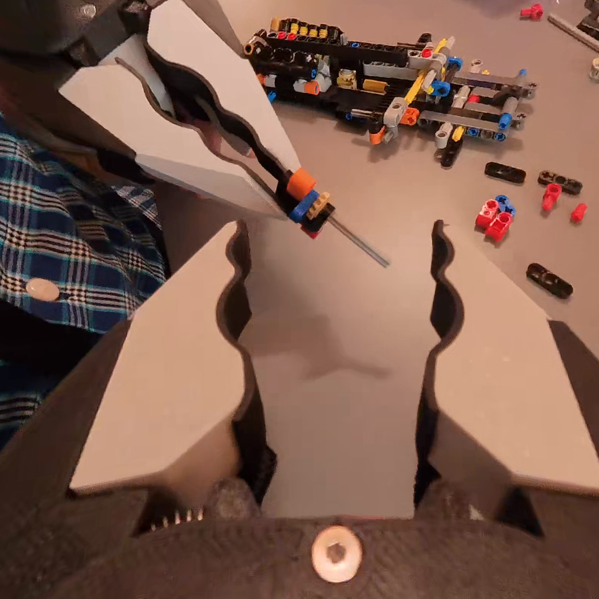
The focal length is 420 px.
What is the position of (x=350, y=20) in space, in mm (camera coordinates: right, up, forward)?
(45, 237, 329)

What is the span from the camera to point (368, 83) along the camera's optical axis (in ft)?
0.903

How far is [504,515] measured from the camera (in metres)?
0.065

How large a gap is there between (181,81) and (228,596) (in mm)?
189

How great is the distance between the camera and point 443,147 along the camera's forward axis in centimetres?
24.1

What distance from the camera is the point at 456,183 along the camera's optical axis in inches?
9.23

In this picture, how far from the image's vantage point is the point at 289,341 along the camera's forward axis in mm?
216

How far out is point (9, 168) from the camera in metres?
0.186

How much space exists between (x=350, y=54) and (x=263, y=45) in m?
0.075

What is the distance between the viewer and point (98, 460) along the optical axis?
2.72 inches

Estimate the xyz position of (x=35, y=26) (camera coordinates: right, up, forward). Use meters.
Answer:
(-0.103, 0.109, 0.169)

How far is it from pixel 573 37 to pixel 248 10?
10.76 inches

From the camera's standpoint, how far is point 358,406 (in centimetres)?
19.4

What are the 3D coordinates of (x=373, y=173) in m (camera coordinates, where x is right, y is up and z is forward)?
(0.048, 0.080, 0.252)

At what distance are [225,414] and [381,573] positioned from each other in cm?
3.4

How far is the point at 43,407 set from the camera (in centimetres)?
7.8
